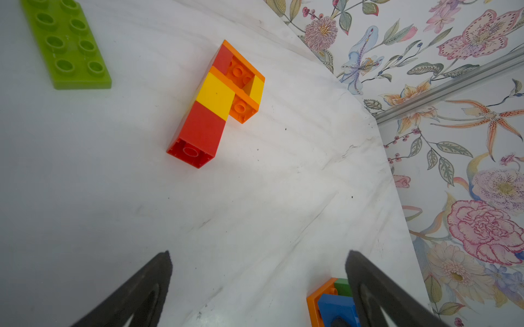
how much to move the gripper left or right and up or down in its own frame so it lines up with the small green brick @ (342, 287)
Right by 10.1 centimeters, down by 14.4 centimeters.

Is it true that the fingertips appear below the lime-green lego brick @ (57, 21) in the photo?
Yes.

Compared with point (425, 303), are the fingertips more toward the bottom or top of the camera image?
Top.

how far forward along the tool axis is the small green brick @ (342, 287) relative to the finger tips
7.1 centimeters.

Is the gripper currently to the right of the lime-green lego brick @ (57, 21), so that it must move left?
Yes.

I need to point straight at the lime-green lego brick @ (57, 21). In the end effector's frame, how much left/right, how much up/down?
Left by 14.0 centimeters, up by 11.1 centimeters.

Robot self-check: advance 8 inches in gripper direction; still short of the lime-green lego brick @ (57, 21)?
No.

